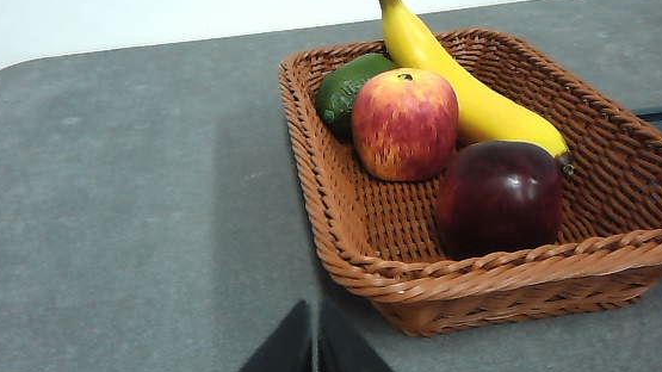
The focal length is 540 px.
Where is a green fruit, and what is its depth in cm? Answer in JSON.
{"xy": [347, 88], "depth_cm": 38.7}
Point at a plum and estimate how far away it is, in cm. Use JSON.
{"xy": [497, 194], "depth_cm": 26.1}
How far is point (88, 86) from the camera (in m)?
0.58
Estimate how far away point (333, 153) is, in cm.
37.1
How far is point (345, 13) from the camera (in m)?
0.71
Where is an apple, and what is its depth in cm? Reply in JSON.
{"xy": [404, 123], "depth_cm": 32.7}
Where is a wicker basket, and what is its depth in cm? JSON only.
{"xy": [342, 214], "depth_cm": 26.8}
